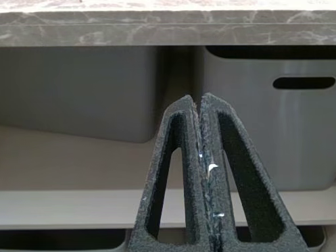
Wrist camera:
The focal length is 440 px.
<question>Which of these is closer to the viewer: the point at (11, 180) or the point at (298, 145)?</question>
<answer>the point at (298, 145)</answer>
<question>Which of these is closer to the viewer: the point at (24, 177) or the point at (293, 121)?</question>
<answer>the point at (293, 121)</answer>
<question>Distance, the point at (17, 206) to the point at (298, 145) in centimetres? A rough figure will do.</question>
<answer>46 centimeters</answer>
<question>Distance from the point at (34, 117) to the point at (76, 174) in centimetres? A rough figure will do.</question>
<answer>13 centimeters</answer>
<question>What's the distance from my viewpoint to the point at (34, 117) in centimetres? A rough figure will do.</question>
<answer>80 centimeters</answer>
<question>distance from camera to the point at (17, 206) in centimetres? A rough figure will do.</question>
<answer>73 centimeters</answer>
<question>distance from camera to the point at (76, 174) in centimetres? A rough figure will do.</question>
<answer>78 centimeters</answer>
